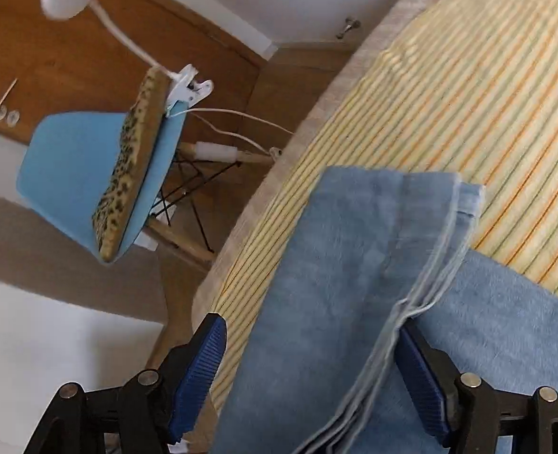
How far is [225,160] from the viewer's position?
746 mm

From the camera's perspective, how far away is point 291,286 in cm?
17.8

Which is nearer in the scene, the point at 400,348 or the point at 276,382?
the point at 400,348

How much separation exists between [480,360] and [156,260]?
1.69 metres

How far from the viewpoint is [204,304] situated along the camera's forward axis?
32.1cm

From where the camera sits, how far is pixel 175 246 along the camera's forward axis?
0.64 meters

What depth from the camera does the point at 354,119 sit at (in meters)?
0.22

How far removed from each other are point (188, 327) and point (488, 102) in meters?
1.19

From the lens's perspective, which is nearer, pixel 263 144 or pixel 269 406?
pixel 269 406

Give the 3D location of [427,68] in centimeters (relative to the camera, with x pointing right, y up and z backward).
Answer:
(11.0, 12.4, -18.0)

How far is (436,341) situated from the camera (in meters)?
0.10

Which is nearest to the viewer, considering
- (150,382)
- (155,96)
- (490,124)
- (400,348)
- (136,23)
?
(150,382)

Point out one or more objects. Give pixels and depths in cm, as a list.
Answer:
- yellow striped bed sheet (542,111): 10.6 cm

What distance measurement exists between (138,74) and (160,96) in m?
0.83

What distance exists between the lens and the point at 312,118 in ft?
0.89

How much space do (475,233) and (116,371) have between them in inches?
64.66

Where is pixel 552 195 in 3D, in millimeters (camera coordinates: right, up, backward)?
(132, 19, -96)

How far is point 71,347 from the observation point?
3.312 feet
